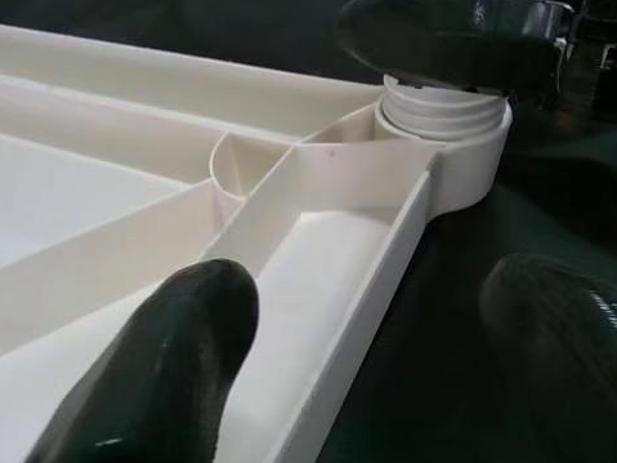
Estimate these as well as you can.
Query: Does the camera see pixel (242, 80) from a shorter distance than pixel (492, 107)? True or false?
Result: false
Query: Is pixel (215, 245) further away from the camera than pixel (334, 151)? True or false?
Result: false
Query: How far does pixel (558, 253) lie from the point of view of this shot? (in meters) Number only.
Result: 0.188
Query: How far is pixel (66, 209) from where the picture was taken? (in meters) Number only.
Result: 0.215
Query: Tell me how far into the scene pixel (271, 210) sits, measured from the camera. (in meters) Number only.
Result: 0.183
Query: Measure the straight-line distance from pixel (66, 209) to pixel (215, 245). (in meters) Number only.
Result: 0.094
